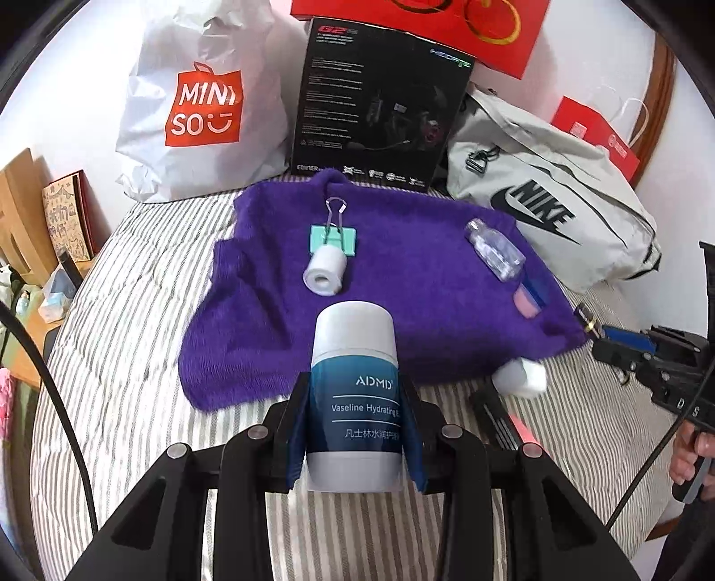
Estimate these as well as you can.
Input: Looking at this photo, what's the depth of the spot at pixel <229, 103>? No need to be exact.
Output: 19 centimetres
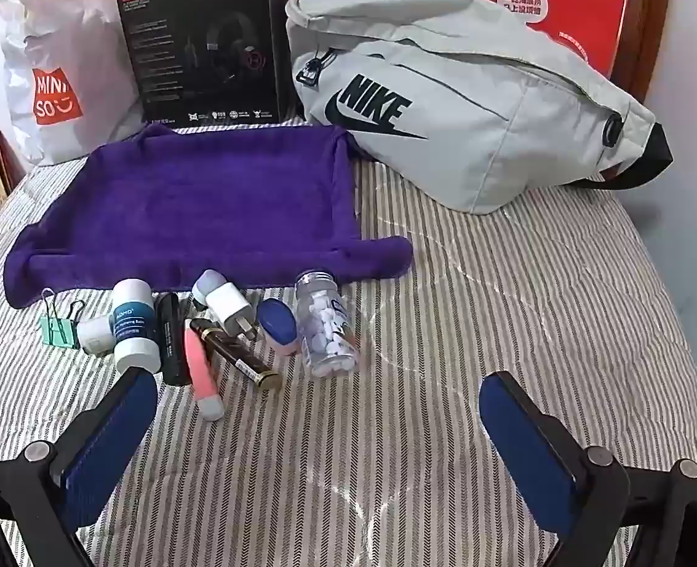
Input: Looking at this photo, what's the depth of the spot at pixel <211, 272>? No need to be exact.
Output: 29 centimetres
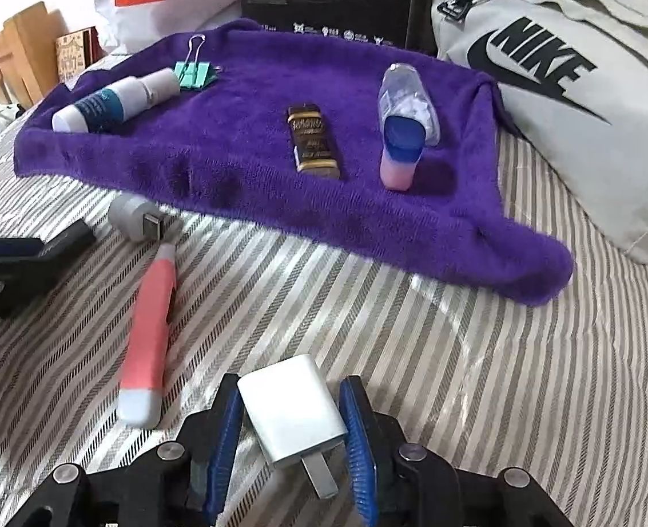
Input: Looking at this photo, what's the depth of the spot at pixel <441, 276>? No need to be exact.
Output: 15 centimetres
